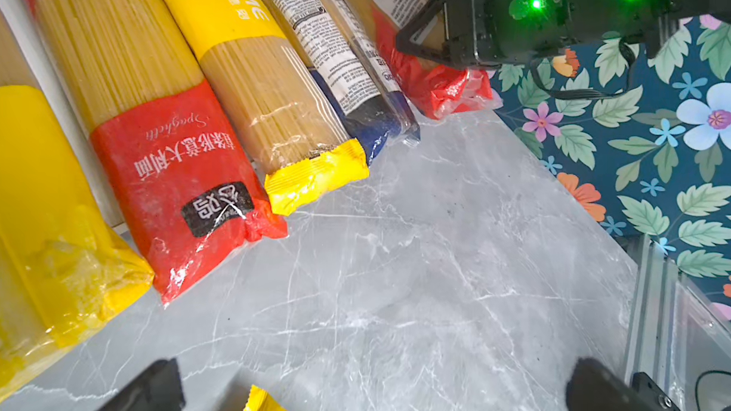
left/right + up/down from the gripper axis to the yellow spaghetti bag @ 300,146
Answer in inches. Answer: 2.2 in left, 1.3 in down.
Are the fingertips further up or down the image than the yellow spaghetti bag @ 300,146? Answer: Down.
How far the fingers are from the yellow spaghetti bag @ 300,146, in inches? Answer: Approx. 7.8 in.
